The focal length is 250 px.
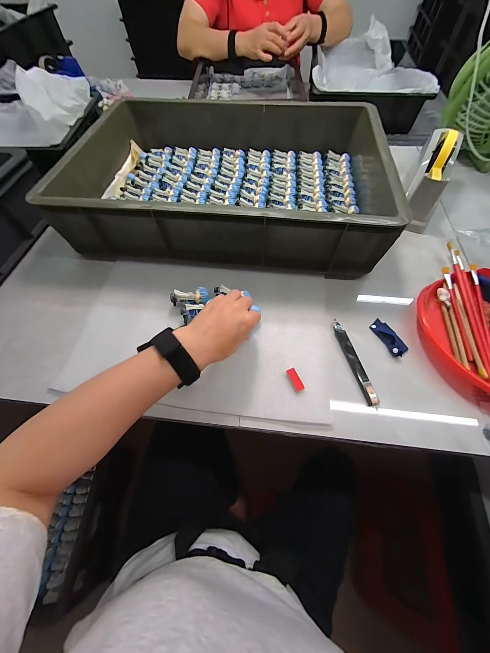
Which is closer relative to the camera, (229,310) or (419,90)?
(229,310)

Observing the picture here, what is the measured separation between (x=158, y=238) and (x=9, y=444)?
336mm

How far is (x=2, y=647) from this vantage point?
145mm

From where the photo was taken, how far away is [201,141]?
65.9cm

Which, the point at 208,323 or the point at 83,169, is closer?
the point at 208,323

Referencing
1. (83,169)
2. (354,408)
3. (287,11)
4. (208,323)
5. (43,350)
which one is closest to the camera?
(208,323)

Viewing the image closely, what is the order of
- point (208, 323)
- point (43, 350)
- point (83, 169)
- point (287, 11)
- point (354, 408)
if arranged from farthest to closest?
point (287, 11), point (83, 169), point (43, 350), point (354, 408), point (208, 323)

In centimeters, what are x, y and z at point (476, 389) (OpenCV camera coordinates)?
(32.8, 8.9, 34.7)

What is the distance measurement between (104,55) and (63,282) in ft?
6.644

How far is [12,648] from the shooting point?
15.1 cm

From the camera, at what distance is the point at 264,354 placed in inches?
15.04

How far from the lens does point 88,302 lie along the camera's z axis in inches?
17.65

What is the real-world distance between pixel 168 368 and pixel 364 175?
589 mm

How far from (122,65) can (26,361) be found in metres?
2.214

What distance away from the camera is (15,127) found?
687 millimetres

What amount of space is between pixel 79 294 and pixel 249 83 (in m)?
0.961

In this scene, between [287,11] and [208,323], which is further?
[287,11]

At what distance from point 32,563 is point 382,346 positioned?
1.464 feet

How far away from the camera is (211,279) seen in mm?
464

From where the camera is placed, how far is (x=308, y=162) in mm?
595

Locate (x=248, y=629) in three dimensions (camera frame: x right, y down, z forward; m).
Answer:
(0.003, 0.244, 0.198)

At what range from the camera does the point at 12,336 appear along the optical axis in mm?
410

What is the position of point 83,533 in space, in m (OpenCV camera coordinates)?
(-0.462, 0.593, 0.702)
